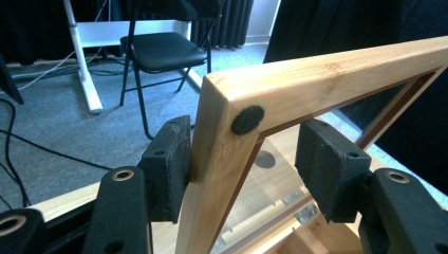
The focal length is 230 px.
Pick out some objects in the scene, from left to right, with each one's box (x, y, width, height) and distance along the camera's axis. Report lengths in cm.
1. black curtain: [0, 0, 73, 65]; 146.6 cm
2. white metal stand: [63, 0, 128, 114]; 144.2 cm
3. black folding chair: [119, 0, 103, 140]; 108.4 cm
4. black curtain: [191, 0, 63, 48]; 225.6 cm
5. black curtain: [264, 0, 184, 194]; 120.8 cm

